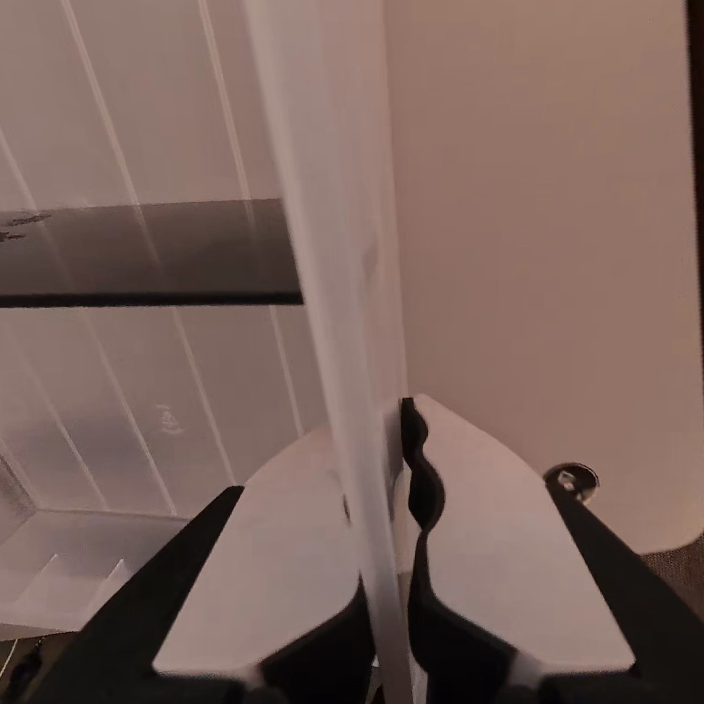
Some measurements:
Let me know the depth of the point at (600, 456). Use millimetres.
267mm
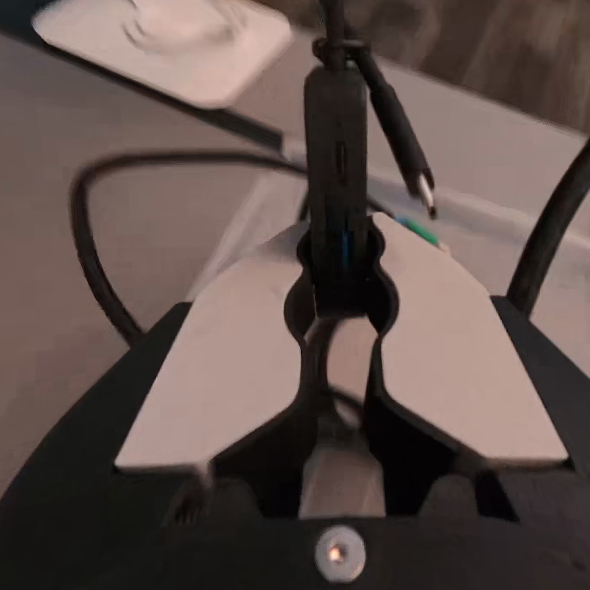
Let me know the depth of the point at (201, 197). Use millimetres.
369mm
